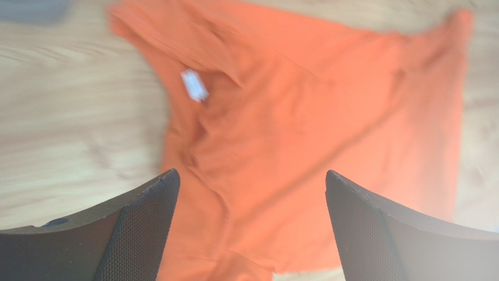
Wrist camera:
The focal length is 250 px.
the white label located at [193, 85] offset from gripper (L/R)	6 cm to the left
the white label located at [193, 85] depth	27 cm
